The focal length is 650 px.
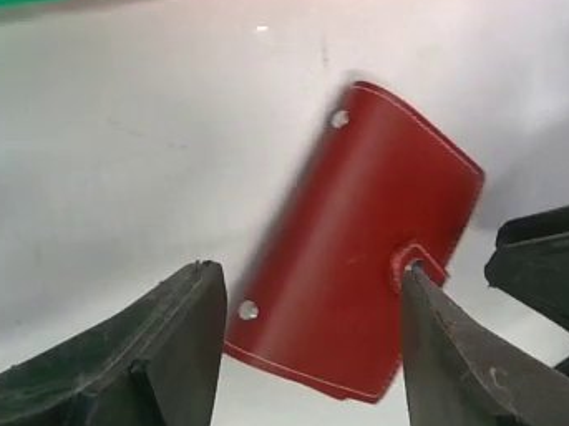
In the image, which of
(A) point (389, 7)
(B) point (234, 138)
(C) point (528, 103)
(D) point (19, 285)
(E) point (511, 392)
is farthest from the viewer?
(C) point (528, 103)

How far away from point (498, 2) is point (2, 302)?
0.723ft

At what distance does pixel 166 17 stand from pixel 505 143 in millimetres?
171

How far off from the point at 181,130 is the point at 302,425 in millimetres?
129

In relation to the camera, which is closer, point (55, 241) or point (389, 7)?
point (55, 241)

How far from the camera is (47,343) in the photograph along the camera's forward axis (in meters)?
0.192

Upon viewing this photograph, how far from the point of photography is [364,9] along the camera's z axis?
0.230m

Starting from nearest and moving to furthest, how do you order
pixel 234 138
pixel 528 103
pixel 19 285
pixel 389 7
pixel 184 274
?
1. pixel 184 274
2. pixel 19 285
3. pixel 234 138
4. pixel 389 7
5. pixel 528 103

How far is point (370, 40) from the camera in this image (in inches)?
9.24

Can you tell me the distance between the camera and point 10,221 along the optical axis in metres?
0.179

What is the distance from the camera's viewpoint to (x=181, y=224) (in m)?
0.208

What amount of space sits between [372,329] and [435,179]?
0.200ft

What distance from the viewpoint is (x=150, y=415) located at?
0.094 meters

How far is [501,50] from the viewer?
0.908ft

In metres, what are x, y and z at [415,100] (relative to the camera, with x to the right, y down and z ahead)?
(0.052, -0.045, 0.254)

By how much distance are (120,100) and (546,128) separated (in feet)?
0.694

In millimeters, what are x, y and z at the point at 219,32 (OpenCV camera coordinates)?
(-20, -56, 201)

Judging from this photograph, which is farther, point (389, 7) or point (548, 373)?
point (389, 7)

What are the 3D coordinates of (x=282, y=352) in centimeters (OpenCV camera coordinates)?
(0.0, 4.7, 21.9)

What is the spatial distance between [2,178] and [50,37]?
0.128 feet

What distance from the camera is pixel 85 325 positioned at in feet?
0.648

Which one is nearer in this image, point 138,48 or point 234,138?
point 138,48

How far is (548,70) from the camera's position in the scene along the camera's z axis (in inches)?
11.75
